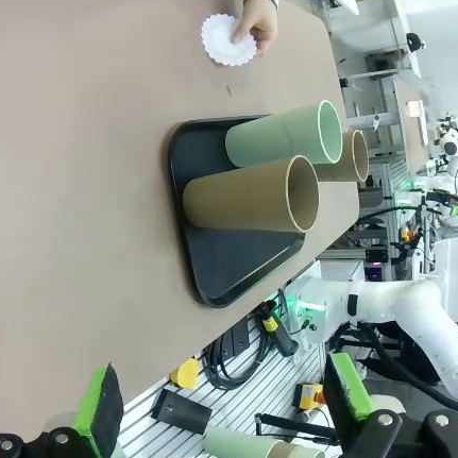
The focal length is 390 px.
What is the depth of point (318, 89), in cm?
87.8
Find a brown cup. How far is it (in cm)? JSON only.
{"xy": [272, 196], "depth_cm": 39.9}
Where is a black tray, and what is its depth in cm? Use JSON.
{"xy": [227, 259], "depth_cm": 57.2}
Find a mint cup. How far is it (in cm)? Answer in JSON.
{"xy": [308, 132], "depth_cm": 47.2}
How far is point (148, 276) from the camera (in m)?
0.453
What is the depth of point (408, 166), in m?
2.104
